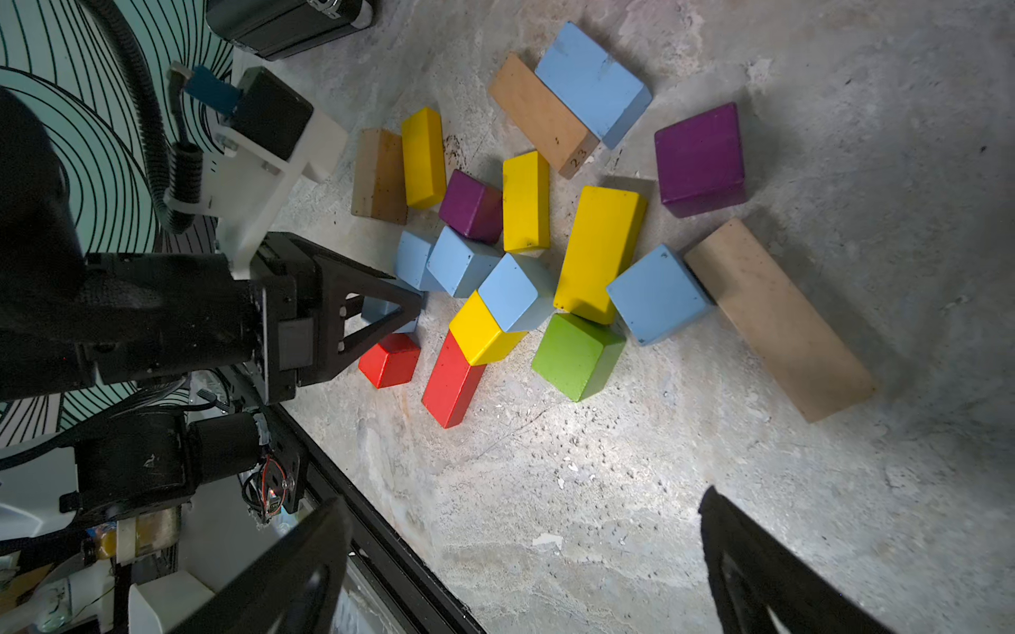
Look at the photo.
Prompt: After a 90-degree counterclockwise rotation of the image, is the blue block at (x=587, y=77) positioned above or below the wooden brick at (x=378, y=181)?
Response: above

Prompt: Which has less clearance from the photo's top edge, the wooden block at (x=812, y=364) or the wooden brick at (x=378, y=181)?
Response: the wooden brick

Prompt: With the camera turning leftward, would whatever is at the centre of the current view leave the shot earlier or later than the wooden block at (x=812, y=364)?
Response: later

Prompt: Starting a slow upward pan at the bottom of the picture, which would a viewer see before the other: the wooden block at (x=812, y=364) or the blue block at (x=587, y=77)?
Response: the wooden block

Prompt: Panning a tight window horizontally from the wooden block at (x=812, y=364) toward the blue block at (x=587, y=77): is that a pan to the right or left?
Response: left

